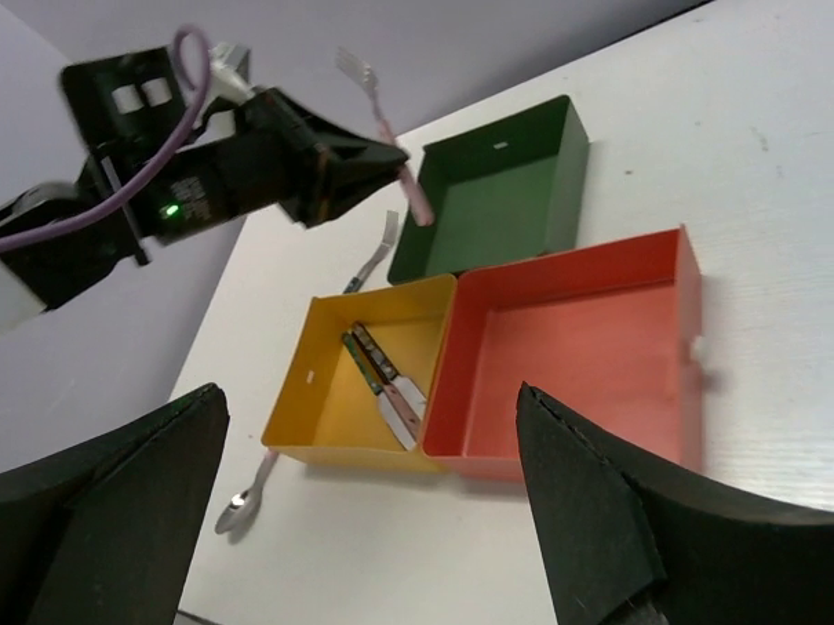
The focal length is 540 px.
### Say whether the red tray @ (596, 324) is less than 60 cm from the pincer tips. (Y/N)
Y

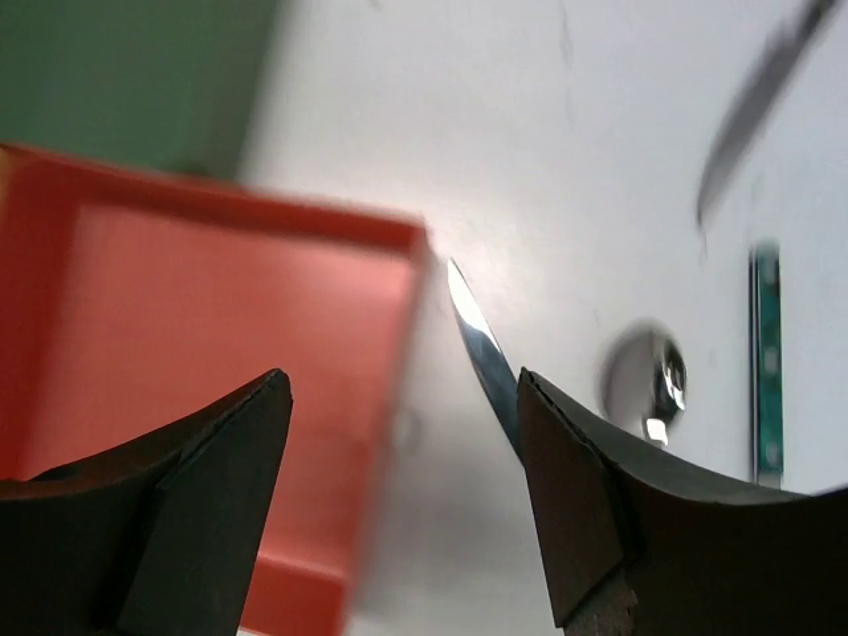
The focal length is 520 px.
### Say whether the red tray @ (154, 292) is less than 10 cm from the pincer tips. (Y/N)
N

